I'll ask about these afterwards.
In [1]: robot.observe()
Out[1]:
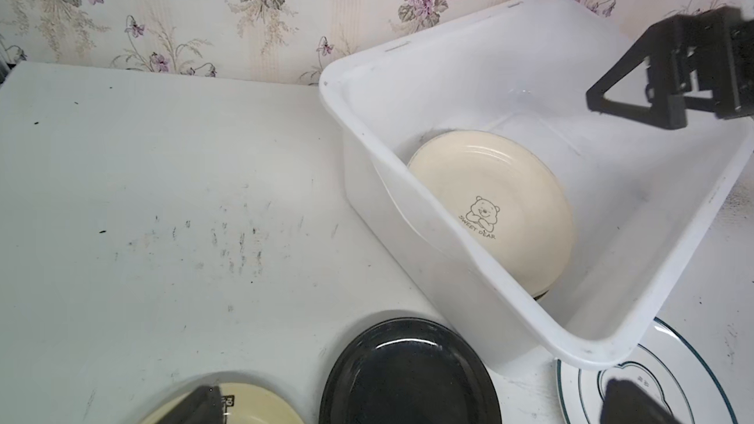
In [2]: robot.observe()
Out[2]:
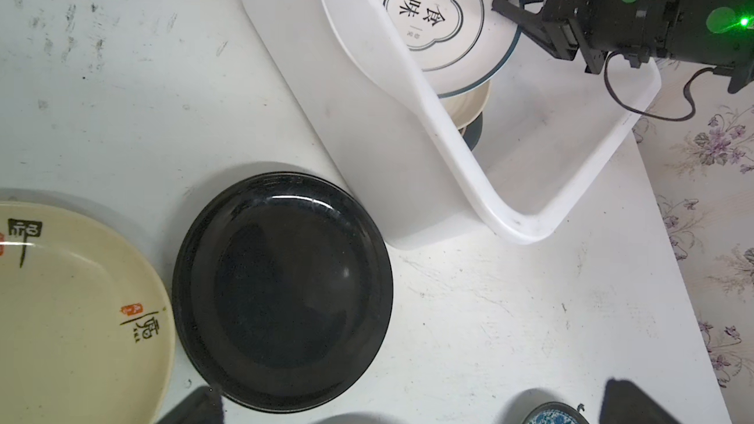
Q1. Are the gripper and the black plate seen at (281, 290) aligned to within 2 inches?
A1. no

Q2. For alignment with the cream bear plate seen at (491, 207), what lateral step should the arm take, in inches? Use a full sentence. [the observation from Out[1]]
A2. Taken left-right from the claw, the cream bear plate seen at (491, 207) is located 3.7 inches right.

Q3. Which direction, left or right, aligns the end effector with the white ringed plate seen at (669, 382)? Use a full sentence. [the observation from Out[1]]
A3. The white ringed plate seen at (669, 382) is positioned to the gripper's right.

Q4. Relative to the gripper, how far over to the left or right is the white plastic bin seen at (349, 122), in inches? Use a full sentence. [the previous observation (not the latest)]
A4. Seen from the wrist camera, the white plastic bin seen at (349, 122) is offset from the fingertips by 2.0 inches left.

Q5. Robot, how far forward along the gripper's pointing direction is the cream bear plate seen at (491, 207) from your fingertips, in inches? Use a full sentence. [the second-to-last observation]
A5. Looking down the gripper's axis, the fingertips are behind the cream bear plate seen at (491, 207) by 13.5 inches.

